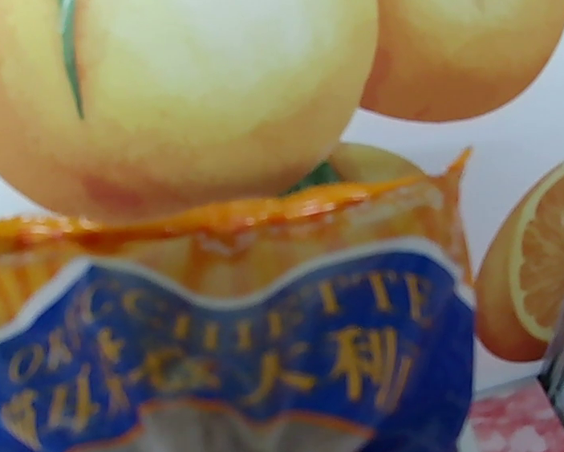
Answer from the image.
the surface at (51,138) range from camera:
14.3 inches
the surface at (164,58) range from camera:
13.6 inches
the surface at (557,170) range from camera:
17.5 inches
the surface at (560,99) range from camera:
15.9 inches
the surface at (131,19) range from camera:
12.9 inches
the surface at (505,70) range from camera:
15.1 inches
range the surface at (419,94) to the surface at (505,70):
3.1 inches
